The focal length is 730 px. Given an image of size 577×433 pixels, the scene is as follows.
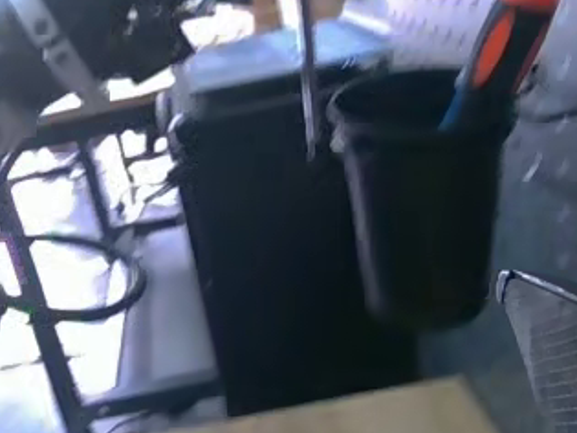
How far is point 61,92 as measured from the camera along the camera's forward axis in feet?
0.903

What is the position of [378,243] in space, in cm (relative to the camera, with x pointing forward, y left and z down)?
(36.6, -4.4, 1.4)

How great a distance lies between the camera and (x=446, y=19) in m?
0.468

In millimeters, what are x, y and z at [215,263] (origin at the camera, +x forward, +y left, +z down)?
(807, 84, 53)

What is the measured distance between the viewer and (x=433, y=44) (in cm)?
50.0

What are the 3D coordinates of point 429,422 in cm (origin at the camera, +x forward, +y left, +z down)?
(55.2, -10.5, 15.6)

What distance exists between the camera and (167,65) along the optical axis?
28.2 cm

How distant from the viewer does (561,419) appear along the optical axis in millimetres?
95

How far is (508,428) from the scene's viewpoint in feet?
1.677

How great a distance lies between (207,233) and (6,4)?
54.6cm

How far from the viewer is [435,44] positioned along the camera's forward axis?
496mm

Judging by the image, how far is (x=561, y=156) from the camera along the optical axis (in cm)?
35.7

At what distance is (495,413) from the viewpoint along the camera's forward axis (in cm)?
53.0
